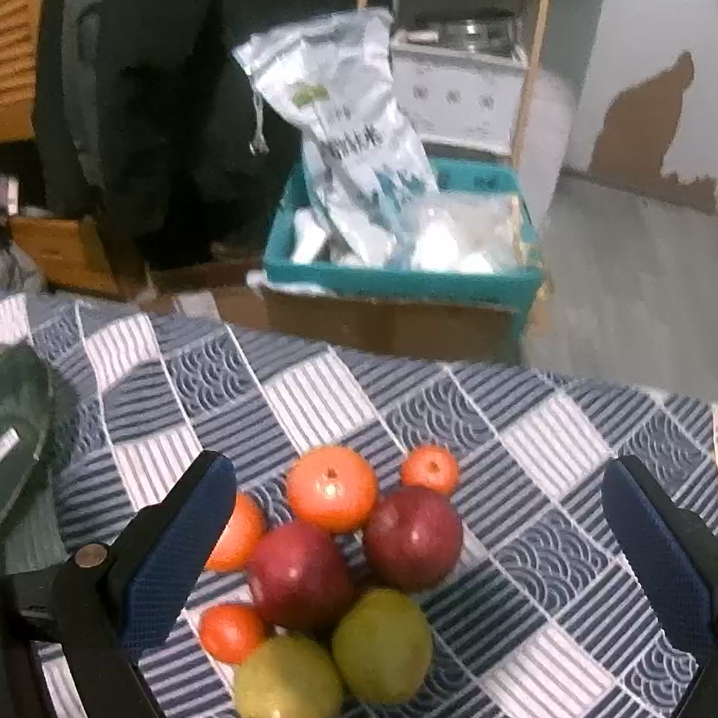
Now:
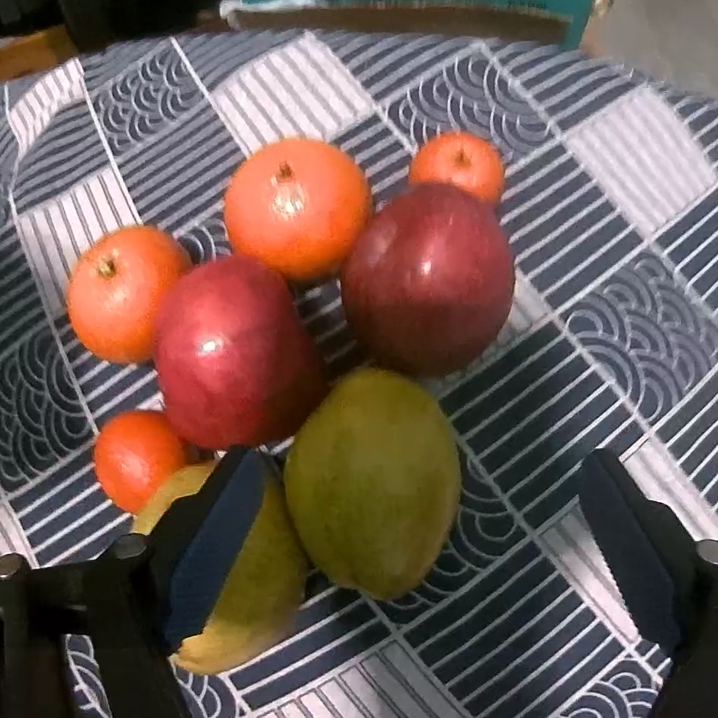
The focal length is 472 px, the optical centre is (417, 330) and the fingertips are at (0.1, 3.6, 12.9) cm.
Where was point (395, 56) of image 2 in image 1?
[392, 377]
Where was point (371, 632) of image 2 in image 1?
out of view
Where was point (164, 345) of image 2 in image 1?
[266, 571]
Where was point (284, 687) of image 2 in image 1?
out of view
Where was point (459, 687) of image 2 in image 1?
out of view
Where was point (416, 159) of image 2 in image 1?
[405, 460]
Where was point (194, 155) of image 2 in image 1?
[251, 431]
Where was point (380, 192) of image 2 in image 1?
[380, 476]
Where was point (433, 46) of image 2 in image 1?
[417, 370]
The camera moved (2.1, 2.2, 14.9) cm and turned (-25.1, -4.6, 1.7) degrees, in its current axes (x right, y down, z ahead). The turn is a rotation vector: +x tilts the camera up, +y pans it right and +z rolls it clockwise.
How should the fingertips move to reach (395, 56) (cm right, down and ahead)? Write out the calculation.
In image 1: (392, 377)
Lens distortion: too large to triangulate
Depth by eye ~ 24.2 cm
Right of the camera ~ -1.3 cm
Down from the camera ~ -16.0 cm
From the fingertips = (right, down, depth) - fingertips = (-1.3, -16.0, 24.2) - (0.1, 3.6, 12.9) = (-1.4, -19.6, 11.3) cm
Would closing now pinch that exact spot? no
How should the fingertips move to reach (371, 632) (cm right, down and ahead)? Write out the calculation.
In image 1: out of view, so can't triangulate
Depth by eye ~ 16.5 cm
Right of the camera ~ -1.9 cm
Down from the camera ~ 12.5 cm
From the fingertips = (right, down, depth) - fingertips = (-1.9, 12.5, 16.5) - (0.1, 3.6, 12.9) = (-2.0, 8.9, 3.6) cm
Would closing now pinch that exact spot? no
